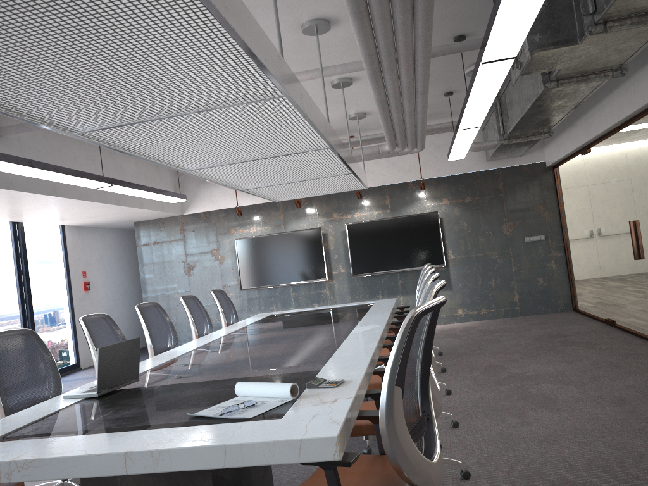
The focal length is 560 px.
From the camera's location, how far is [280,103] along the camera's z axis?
332cm

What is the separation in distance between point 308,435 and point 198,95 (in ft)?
6.12

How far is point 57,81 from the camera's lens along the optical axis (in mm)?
2537

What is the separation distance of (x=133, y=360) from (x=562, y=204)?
306 inches

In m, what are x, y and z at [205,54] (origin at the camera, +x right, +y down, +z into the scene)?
(-0.52, -0.82, 2.44)

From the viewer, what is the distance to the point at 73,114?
3035mm

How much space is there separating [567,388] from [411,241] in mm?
5017

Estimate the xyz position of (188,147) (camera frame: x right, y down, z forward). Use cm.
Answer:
(-100, -70, 415)

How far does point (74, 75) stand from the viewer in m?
2.49

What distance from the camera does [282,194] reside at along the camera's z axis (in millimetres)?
7576

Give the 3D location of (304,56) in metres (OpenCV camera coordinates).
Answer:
(-0.19, -1.81, 5.46)

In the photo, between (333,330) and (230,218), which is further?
(230,218)

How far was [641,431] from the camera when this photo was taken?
3641 millimetres

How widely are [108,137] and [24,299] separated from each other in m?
6.39

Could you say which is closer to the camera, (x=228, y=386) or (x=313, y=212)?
(x=228, y=386)

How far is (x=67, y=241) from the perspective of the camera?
9961 millimetres

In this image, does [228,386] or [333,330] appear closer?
[228,386]

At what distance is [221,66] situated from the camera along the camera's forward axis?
2.61 m

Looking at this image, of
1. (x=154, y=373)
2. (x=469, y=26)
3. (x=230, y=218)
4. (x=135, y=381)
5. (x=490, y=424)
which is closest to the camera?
(x=135, y=381)

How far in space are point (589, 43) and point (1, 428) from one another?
4.42m

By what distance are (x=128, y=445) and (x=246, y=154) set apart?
9.56 feet

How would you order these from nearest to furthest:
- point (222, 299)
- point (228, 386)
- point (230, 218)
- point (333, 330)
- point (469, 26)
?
point (228, 386) < point (333, 330) < point (469, 26) < point (222, 299) < point (230, 218)

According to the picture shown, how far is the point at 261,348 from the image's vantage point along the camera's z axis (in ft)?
14.2
